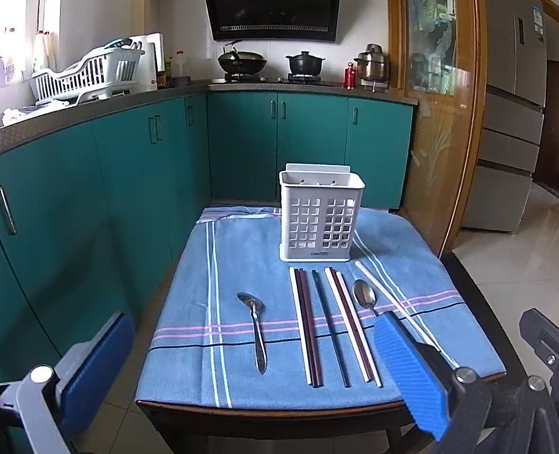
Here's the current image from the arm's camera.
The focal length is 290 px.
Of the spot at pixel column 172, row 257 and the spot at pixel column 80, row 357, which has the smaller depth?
the spot at pixel column 80, row 357
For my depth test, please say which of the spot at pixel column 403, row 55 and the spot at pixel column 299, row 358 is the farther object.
the spot at pixel column 403, row 55
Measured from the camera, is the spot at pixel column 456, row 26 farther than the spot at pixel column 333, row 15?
no
